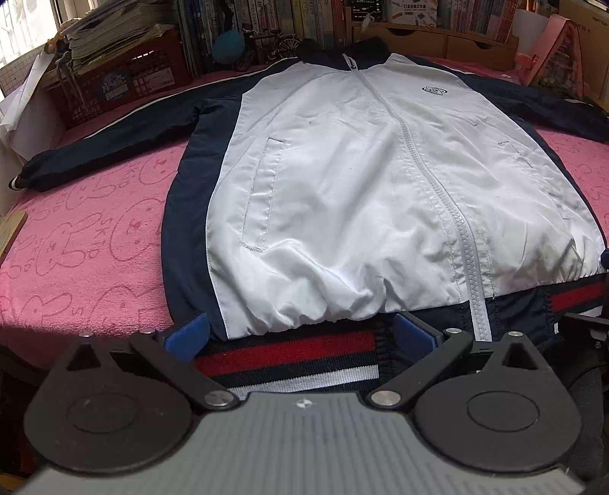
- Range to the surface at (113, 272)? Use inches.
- 7.7 inches
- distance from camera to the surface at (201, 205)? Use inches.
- 8.3 inches
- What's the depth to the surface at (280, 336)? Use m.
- 0.155 meters
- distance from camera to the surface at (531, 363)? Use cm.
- 6.4 centimeters
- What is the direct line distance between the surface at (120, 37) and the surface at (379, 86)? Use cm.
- 49.3 centimeters
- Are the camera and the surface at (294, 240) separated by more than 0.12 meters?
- Yes
